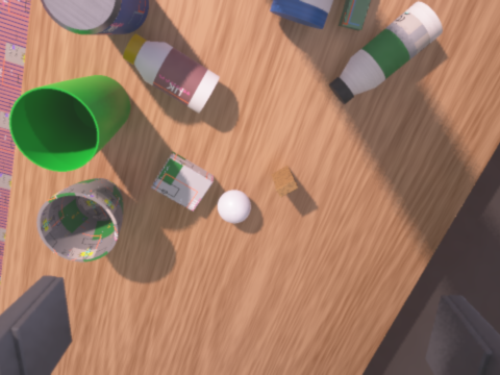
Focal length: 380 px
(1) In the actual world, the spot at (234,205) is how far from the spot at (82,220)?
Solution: 0.197 m.
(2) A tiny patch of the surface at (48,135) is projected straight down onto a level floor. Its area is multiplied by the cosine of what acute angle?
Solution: 88°.
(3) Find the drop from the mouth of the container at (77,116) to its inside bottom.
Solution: 0.130 m.
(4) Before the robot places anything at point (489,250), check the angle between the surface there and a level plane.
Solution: 90°.
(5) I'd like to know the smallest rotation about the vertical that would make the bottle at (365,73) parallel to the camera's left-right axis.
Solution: 41°.
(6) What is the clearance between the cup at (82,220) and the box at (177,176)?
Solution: 0.039 m.
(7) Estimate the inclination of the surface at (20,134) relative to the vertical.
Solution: 1°.
